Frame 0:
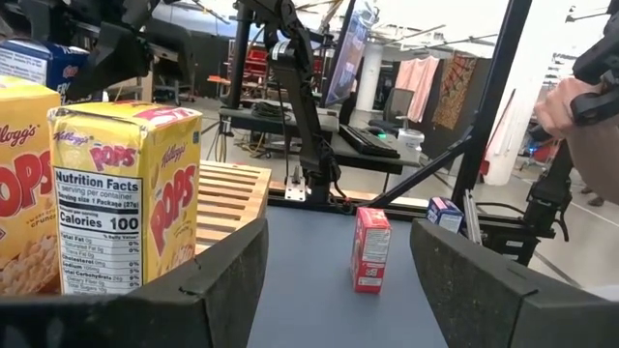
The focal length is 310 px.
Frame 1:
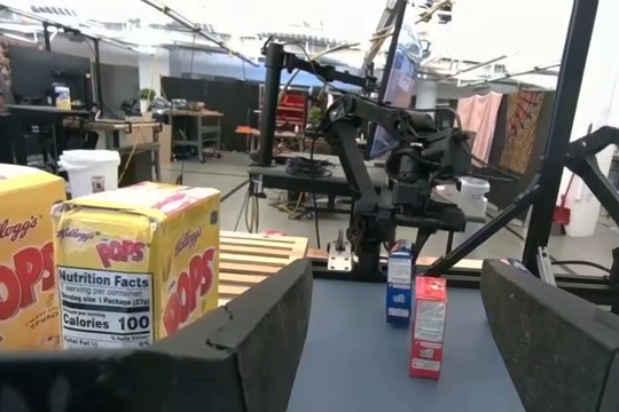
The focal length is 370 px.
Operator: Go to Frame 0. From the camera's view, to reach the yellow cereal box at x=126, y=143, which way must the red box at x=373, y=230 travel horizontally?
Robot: left
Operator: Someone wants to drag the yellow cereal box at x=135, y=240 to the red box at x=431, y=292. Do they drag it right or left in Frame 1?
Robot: right
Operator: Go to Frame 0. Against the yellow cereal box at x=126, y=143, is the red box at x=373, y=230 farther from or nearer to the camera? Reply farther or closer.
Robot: farther
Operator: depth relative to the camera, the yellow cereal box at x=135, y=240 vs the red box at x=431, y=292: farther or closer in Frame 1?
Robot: closer
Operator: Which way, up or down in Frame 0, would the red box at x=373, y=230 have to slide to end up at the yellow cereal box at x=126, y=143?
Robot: up
